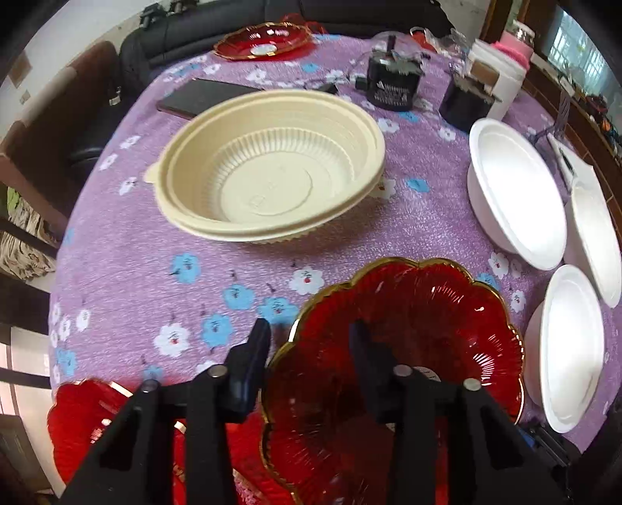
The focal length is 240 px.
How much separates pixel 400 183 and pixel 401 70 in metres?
0.134

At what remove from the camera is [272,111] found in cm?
16.5

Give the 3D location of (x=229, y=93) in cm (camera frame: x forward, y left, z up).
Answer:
(22.4, 9.7, 20.5)

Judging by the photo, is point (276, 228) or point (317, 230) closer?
point (276, 228)

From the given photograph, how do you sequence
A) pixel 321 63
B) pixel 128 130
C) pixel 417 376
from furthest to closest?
pixel 321 63
pixel 128 130
pixel 417 376

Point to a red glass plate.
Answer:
[408,349]

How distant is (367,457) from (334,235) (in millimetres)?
142

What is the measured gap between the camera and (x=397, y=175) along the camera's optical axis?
17.7 cm

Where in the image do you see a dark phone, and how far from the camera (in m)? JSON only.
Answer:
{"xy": [202, 97], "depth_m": 0.224}

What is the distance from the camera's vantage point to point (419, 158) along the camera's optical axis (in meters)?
0.186

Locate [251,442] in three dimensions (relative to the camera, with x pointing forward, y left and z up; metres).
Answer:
(0.112, 0.036, -0.110)

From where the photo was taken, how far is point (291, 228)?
0.335 ft

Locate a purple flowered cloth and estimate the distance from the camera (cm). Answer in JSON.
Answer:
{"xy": [155, 264], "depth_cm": 14.9}

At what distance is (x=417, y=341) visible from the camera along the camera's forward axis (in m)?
0.120

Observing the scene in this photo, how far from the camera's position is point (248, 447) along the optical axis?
0.110m

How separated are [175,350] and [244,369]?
0.085 m

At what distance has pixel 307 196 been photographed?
168 mm

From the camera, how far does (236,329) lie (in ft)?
0.450

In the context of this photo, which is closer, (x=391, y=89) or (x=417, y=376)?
(x=417, y=376)

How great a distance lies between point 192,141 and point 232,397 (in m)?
0.166
